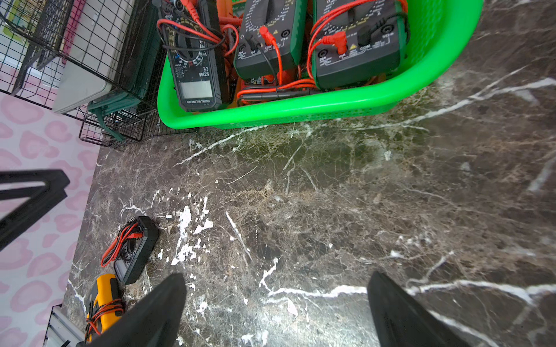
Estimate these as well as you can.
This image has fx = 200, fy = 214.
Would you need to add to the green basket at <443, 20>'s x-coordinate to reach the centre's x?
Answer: no
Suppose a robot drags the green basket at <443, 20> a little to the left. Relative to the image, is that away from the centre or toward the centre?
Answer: toward the centre
